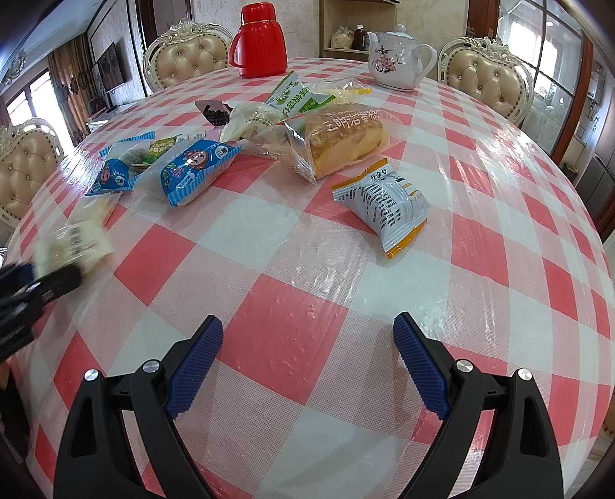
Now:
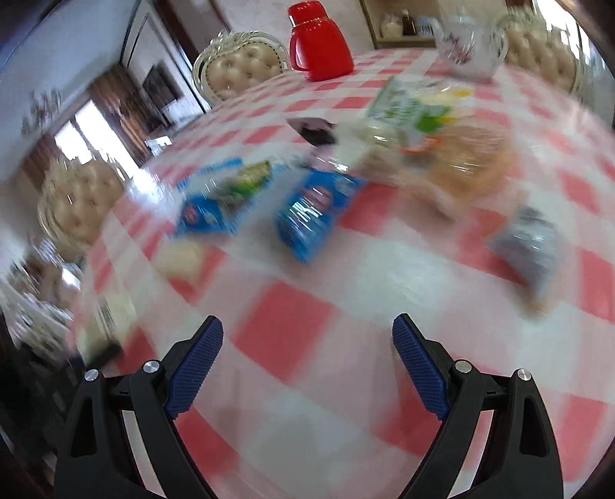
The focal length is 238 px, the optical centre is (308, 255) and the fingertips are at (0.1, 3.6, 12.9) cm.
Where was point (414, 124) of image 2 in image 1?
[297, 108]
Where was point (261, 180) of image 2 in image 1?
[165, 151]
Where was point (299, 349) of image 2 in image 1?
[158, 274]
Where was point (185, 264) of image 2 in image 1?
[93, 217]
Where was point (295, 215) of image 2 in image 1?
[174, 169]
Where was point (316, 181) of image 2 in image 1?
[199, 146]
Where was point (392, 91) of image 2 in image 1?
[290, 83]
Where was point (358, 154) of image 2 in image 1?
[238, 128]
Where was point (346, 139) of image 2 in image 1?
[236, 118]
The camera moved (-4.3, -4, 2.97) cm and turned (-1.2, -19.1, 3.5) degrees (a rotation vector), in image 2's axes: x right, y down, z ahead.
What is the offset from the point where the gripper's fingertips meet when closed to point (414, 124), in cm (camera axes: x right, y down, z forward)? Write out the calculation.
Match in image 1: (297, 108)
Lens distortion: too large to triangulate
Estimated depth ≈ 16.6 cm
Right of the camera ≈ 9.0 cm
Down from the camera ≈ -11.2 cm
Offset = (right, down, depth) − fingertips = (9.0, -11.2, 16.6) − (0.1, 3.6, 12.9) = (8.9, -14.8, 3.7) cm
Between the fingers? no
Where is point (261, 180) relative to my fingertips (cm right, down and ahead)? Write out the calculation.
Match in image 1: (165, 151)
Lens distortion: too large to triangulate
Estimated depth ≈ 22.2 cm
Right of the camera ≈ -4.6 cm
Down from the camera ≈ -7.4 cm
Offset = (right, down, depth) − fingertips = (-4.6, -7.4, 22.2) − (0.1, 3.6, 12.9) = (-4.7, -11.0, 9.3) cm
Between the fingers? no
